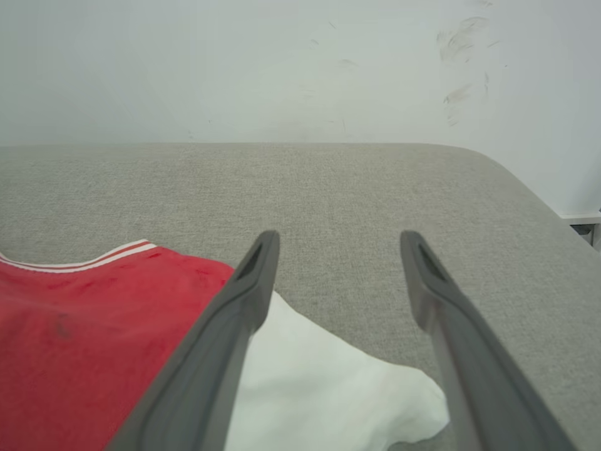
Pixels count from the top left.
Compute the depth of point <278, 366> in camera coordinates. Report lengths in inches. 6.6 inches
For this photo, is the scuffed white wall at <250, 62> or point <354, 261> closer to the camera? Point <354, 261>
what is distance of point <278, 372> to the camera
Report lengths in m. 0.165 meters
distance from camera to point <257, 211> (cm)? 26.9 centimeters
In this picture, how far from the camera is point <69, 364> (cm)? 15.9 centimeters
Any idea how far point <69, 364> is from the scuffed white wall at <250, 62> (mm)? 455 millimeters
